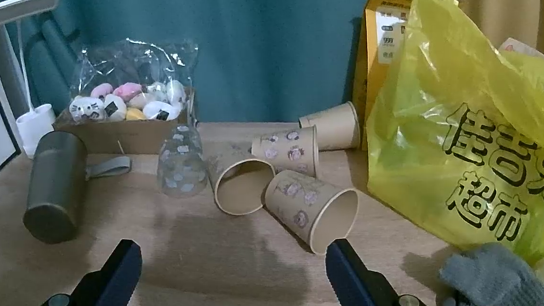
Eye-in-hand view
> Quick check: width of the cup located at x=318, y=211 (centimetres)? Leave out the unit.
6
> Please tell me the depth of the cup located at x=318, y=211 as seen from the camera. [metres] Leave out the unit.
0.25
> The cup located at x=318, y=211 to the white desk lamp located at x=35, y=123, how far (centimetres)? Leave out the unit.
56
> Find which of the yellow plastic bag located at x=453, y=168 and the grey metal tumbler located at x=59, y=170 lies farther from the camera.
grey metal tumbler
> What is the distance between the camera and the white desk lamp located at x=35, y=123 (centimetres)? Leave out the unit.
50
